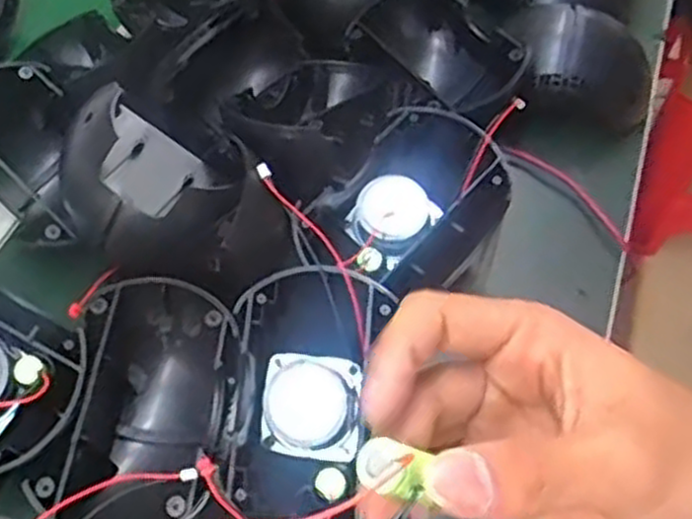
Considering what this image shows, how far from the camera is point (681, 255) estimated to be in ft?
4.652

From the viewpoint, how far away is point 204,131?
56.1 centimetres

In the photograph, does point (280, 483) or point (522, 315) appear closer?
point (522, 315)

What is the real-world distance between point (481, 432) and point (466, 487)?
0.065m

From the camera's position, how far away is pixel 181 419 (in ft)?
1.462

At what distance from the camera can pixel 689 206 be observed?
1348 mm

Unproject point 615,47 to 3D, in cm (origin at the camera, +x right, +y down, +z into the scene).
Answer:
(19.4, -15.4, 56.8)

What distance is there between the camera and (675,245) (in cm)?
141.1

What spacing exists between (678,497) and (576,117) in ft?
1.267

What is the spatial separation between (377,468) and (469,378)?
6.9 centimetres

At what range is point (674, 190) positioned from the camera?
4.436 ft

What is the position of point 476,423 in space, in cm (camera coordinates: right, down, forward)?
(4.5, 5.6, 28.3)

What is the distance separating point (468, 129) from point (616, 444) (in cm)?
27.9

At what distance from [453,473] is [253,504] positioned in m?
0.199

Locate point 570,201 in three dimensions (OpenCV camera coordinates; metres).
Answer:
(0.154, -0.041, 0.551)

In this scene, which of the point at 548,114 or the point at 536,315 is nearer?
the point at 536,315

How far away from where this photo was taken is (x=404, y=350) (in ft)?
0.807

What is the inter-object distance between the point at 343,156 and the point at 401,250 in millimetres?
69

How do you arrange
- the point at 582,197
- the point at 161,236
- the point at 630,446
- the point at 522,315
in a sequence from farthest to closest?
the point at 582,197
the point at 161,236
the point at 522,315
the point at 630,446

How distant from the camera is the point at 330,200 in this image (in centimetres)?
51.1

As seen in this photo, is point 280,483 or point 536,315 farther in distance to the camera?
point 280,483

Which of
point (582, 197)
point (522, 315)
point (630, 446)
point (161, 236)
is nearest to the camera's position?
point (630, 446)

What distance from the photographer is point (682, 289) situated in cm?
145.4
